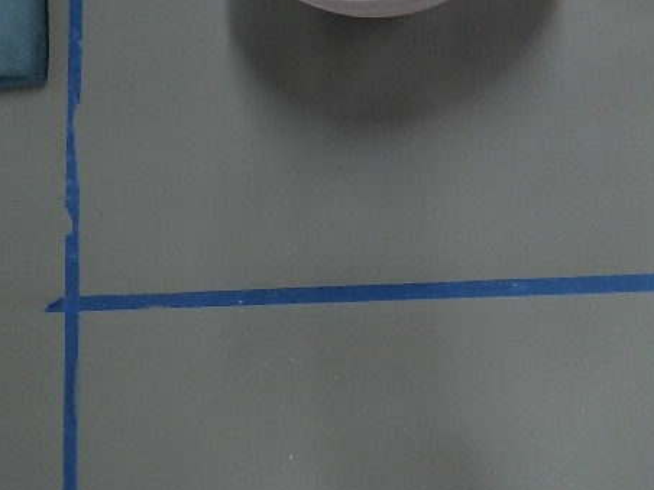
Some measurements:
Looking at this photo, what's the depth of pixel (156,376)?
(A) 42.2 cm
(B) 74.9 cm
A
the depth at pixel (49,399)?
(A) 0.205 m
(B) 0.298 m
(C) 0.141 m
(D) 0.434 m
D
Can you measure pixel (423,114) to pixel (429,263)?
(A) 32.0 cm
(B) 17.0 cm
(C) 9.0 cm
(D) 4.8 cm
C
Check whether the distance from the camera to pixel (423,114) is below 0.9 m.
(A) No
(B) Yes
B
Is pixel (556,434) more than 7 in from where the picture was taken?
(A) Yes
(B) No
A
